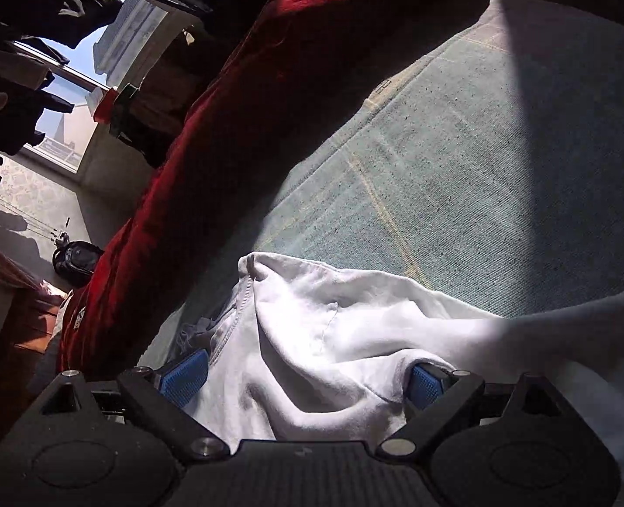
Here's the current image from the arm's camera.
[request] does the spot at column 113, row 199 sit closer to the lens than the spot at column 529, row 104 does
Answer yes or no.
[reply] no
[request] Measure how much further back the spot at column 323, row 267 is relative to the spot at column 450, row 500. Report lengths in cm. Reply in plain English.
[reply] Along the viewing axis, the spot at column 323, row 267 lies beyond the spot at column 450, row 500 by 23.1 centimeters.
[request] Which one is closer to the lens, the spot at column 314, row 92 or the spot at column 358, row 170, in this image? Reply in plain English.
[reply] Between the spot at column 314, row 92 and the spot at column 358, row 170, the one that comes first in depth is the spot at column 358, row 170.
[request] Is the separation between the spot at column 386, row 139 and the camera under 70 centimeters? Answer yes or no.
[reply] yes
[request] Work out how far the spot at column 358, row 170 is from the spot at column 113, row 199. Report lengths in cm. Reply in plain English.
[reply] The direct distance between the spot at column 358, row 170 and the spot at column 113, row 199 works out to 264.4 centimeters.
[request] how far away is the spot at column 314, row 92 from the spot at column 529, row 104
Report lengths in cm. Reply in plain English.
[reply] The actual distance between the spot at column 529, row 104 and the spot at column 314, row 92 is close to 31.1 centimeters.
